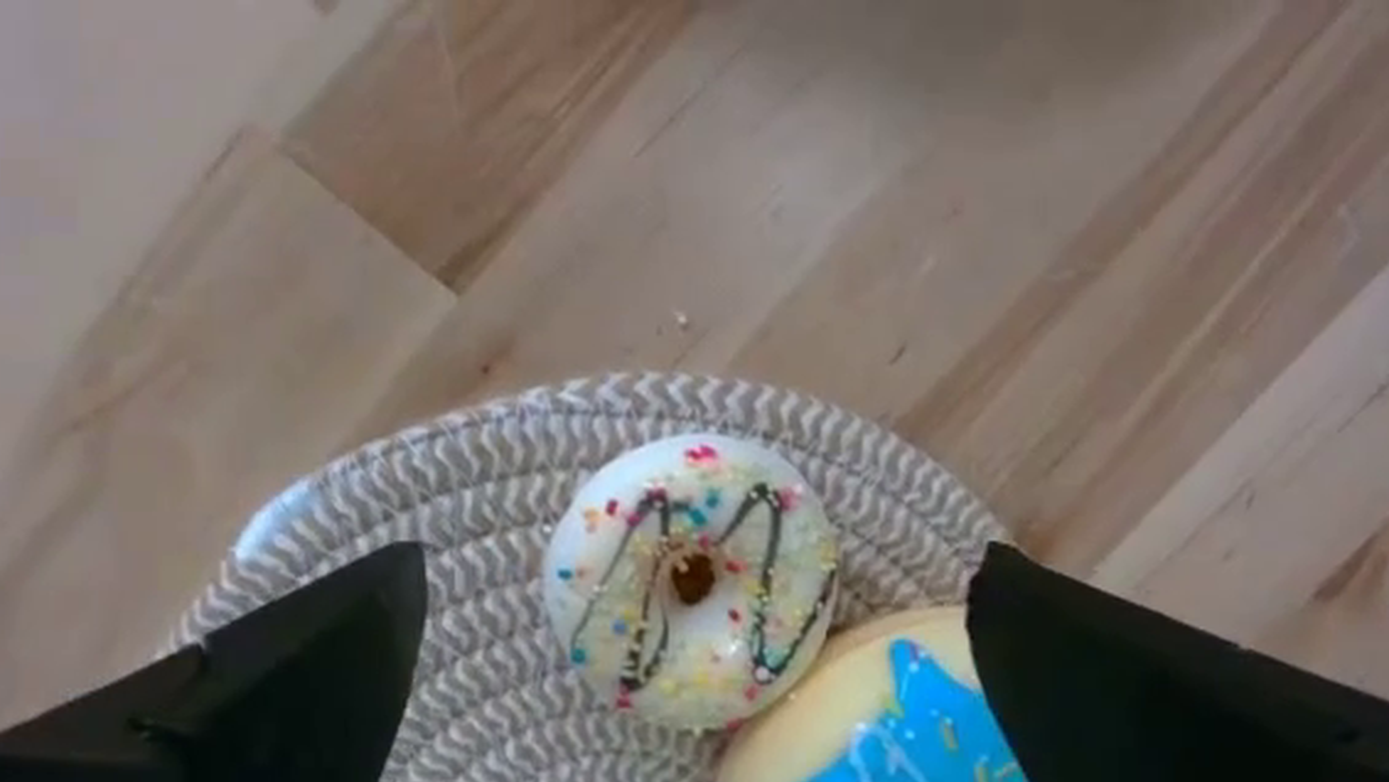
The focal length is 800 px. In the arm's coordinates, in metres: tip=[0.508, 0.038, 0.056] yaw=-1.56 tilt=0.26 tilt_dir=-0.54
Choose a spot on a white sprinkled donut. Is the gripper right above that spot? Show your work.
White sprinkled donut: pixel (692, 552)
Going straight down, the gripper lands at: (689, 563)
Offset right in the image ≈ 0.000 m
Offset up in the image ≈ 0.002 m
Image right, in the arm's axes = (cos(yaw), sin(yaw)) = (cos(-1.56), sin(-1.56)) = (0.011, -1.000)
Image up, in the arm's axes = (-sin(yaw), cos(yaw)) = (1.000, 0.011)
Move = offset right × image right + offset up × image up = 0.000 × (0.011, -1.000) + 0.002 × (1.000, 0.011) = (0.002, 0.000) m
Target = tip + move = (0.508, 0.038) + (0.002, 0.000) = (0.510, 0.038) m
Length of the move = √(0.002² + 0.000²) = 0.002 m
Lined up (within 0.02 m)? 0.002 < 0.02, so yes
